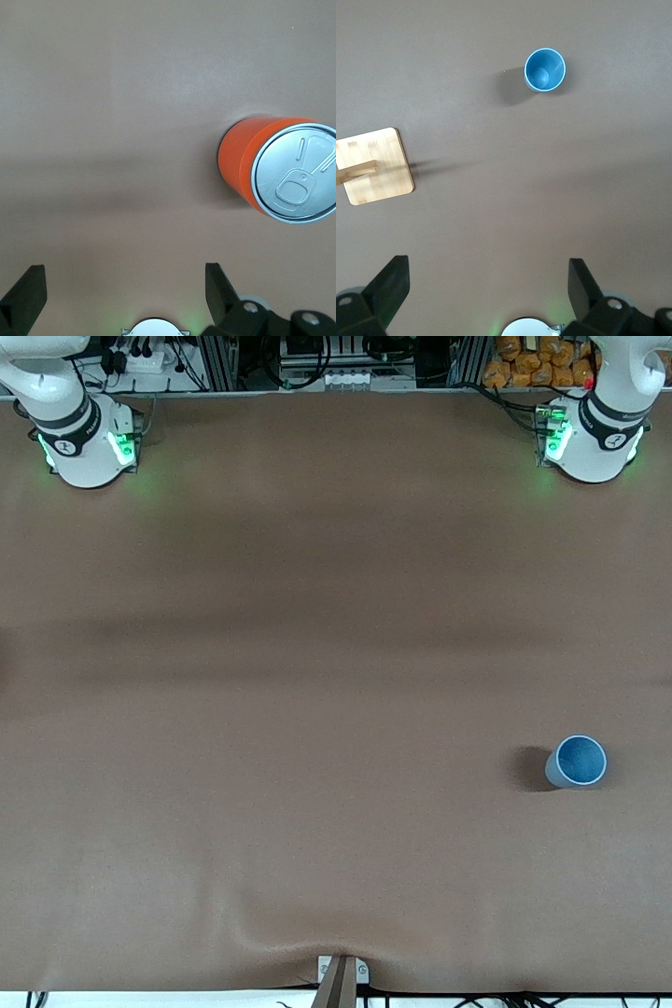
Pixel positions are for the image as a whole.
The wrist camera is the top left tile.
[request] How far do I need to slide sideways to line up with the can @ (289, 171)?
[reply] Right 0.244m
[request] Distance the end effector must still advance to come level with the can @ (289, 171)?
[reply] Approx. 0.266m
